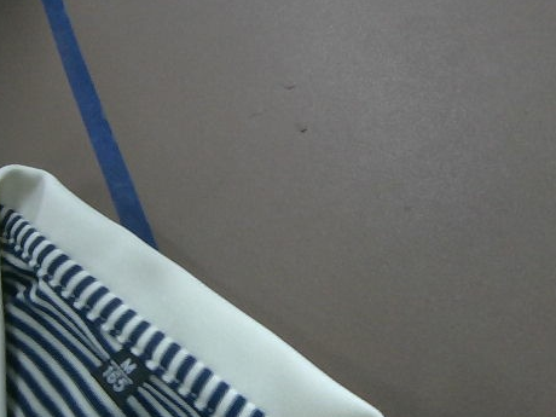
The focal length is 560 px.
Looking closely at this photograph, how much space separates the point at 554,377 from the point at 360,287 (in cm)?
6.2

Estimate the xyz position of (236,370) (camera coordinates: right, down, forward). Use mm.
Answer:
(-13, 49, 174)

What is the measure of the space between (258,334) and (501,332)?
2.95 inches

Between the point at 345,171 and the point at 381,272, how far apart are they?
4.0 cm

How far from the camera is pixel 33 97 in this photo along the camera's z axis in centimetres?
25.1

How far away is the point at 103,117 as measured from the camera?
0.239 meters

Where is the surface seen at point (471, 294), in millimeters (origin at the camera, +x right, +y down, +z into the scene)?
(62, 27, 181)

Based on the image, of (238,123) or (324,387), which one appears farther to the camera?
(238,123)

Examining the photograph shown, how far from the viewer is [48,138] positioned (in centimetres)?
24.0

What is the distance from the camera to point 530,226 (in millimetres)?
185

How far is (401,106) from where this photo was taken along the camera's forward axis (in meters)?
0.211

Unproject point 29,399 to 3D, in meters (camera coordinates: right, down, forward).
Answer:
(-0.081, 0.063, 0.187)

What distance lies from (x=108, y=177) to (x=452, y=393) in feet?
0.492

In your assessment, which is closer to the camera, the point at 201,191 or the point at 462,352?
the point at 462,352

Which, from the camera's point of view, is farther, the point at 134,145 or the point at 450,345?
the point at 134,145

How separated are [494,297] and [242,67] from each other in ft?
0.438

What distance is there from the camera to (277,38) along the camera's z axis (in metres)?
0.236

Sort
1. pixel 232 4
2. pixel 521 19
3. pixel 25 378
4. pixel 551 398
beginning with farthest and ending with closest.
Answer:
pixel 232 4
pixel 521 19
pixel 25 378
pixel 551 398

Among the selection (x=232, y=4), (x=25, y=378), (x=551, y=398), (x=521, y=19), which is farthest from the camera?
(x=232, y=4)

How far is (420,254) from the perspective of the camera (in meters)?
0.189

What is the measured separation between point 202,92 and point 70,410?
5.07 inches

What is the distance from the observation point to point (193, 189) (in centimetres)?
21.6

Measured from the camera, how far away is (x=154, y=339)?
180 mm
